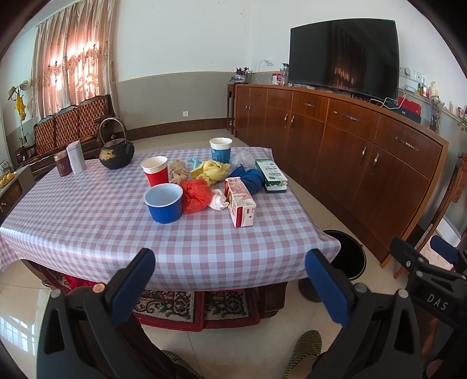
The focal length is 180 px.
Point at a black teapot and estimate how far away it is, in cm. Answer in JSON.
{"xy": [116, 151], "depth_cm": 52.9}
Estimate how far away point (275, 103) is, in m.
1.400
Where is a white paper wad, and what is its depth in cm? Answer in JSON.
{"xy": [218, 200], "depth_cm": 36.0}
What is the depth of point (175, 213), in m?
0.344
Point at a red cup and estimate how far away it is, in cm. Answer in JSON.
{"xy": [155, 170], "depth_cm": 39.2}
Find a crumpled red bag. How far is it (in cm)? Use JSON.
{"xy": [196, 195], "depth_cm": 35.9}
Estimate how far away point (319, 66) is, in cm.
108.0
